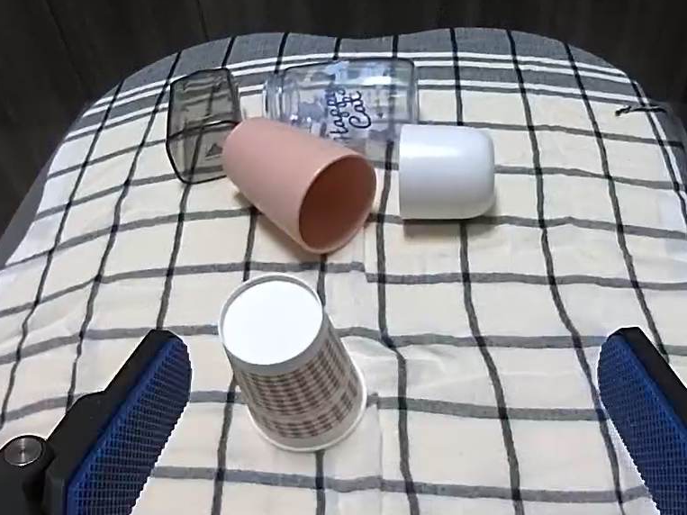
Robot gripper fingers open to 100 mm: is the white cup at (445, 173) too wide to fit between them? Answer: No.
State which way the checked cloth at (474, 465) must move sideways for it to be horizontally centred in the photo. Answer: Left.
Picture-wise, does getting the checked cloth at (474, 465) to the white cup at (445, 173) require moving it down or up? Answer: Up.
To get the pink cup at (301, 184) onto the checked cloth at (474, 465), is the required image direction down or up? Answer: Down.
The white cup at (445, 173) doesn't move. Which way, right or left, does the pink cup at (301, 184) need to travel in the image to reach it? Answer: Right.
